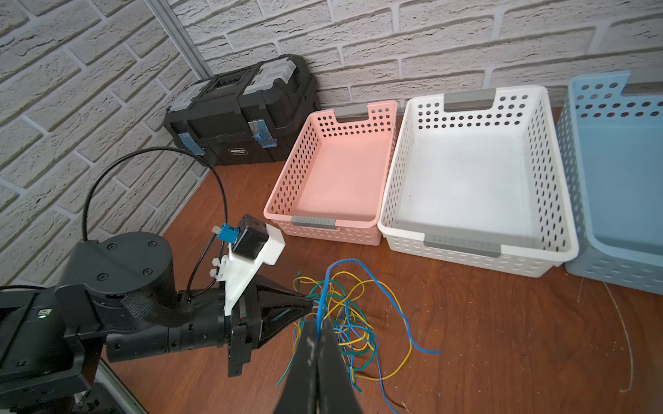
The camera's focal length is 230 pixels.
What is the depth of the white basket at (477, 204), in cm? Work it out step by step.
Physical span ≈ 29.4 cm
Edges: (463, 92), (481, 267)
Span in the image = √((481 − 463)² + (267 − 92)²) = 176 px
Distance = focal length × physical span / span in the image = 230 × 29.4 / 176 = 38.4 cm
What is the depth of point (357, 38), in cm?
52.2
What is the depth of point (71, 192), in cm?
52.7
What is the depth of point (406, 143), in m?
0.451
